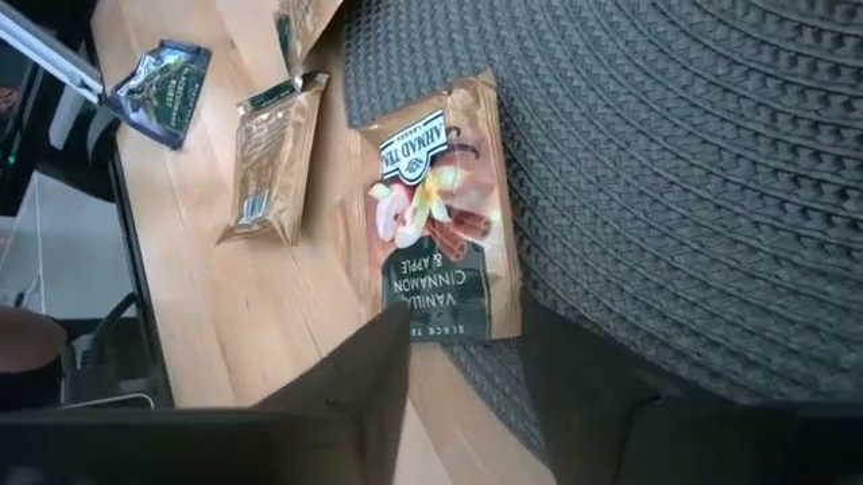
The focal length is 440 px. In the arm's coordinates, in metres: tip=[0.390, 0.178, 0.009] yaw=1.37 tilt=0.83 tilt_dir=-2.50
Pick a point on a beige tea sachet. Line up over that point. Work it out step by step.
Beige tea sachet: at (442, 216)
Going straight down, the gripper lands at: (470, 320)
Offset right in the image: about -0.005 m
Offset up in the image: about 0.026 m
Image right, in the arm's axes = (cos(yaw), sin(yaw)) = (cos(1.37), sin(1.37)) = (0.199, 0.980)
Image up, in the arm's axes = (-sin(yaw), cos(yaw)) = (-0.980, 0.199)
Move = offset right * image right + offset up * image up = -0.005 * (0.199, 0.980) + 0.026 * (-0.980, 0.199) = (-0.026, 0.000) m
Goal = tip + move = (0.390, 0.178) + (-0.026, 0.000) = (0.364, 0.178) m
Length of the move = sqrt((-0.026)^2 + 0.000^2) = 0.026 m
Lined up before moving (within 0.02 m)? 0.026 >= 0.02, so no
